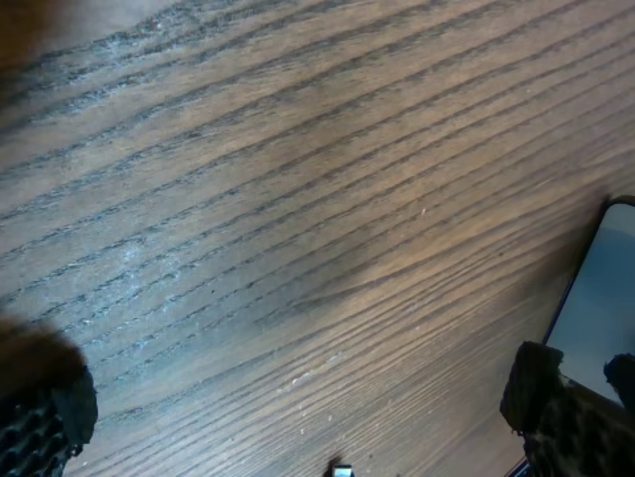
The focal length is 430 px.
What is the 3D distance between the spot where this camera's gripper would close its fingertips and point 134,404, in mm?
42

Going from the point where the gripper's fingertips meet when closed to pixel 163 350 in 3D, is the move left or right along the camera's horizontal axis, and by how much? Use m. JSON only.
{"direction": "left", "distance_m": 0.030}

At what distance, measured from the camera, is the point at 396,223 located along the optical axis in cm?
13.4

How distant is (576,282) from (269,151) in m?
0.217

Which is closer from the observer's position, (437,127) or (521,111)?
(437,127)

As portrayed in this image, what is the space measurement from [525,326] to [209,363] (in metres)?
0.192

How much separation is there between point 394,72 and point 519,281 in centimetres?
14.1

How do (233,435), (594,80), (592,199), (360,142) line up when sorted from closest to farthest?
(360,142) → (233,435) → (594,80) → (592,199)

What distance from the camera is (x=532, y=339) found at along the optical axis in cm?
26.0

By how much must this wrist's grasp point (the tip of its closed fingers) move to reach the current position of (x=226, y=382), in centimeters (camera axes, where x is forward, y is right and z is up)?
(2.9, -1.8, -0.8)

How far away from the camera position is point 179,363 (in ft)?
0.361

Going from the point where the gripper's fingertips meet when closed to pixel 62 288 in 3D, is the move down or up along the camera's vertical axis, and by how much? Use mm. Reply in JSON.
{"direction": "up", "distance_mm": 24}

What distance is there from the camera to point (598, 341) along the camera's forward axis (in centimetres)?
24.2

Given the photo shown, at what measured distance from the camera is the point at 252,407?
13.7 cm

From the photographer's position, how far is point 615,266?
0.228 meters

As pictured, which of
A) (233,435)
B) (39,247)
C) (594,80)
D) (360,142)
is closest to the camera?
(39,247)

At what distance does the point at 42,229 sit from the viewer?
7.5cm

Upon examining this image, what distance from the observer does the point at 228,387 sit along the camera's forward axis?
0.413ft

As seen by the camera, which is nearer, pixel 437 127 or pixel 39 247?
pixel 39 247

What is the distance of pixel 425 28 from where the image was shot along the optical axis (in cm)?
10.6

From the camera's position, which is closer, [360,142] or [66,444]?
[66,444]

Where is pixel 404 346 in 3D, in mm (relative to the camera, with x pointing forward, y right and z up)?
(175, 34, -43)

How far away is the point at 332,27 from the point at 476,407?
0.244 meters

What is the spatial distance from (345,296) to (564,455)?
69 mm

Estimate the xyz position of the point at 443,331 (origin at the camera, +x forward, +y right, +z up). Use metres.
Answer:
(0.190, 0.054, -0.040)

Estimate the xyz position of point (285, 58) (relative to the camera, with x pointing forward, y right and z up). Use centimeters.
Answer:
(8.8, -0.7, 3.7)
